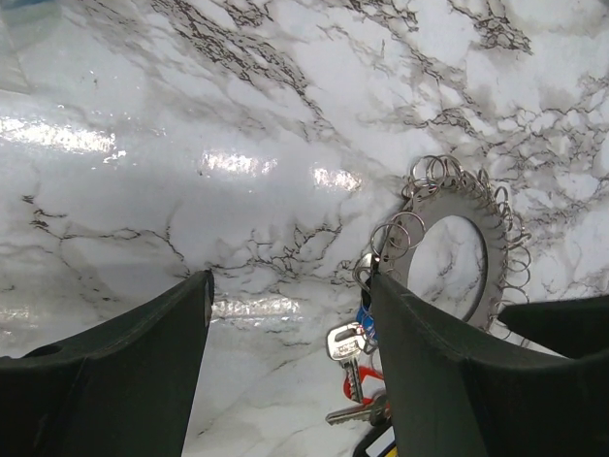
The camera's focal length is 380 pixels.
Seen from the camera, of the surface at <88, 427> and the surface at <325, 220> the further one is the surface at <325, 220>.
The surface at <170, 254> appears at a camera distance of 17cm.
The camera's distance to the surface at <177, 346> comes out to 11cm.
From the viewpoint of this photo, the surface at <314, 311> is 22cm away.
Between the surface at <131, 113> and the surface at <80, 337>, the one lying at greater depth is the surface at <131, 113>.
